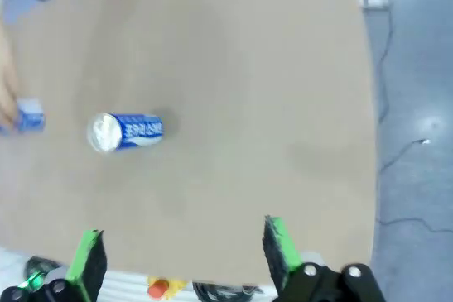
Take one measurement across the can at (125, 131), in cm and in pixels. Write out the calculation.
Physical span ≈ 4.5 cm
Edges: (125, 114), (125, 148)
Apparent span = 148 - 114 = 34 px
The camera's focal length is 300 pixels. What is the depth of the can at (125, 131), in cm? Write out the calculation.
Distance from the camera = focal length * physical span / apparent span = 300 * 4.5 / 34 = 39.7 cm
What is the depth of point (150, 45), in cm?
48.6
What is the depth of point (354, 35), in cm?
37.4
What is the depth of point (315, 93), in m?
0.407
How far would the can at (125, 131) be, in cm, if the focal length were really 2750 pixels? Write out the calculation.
Distance from the camera = focal length * physical span / apparent span = 2750 * 4.5 / 34 = 364.0 cm
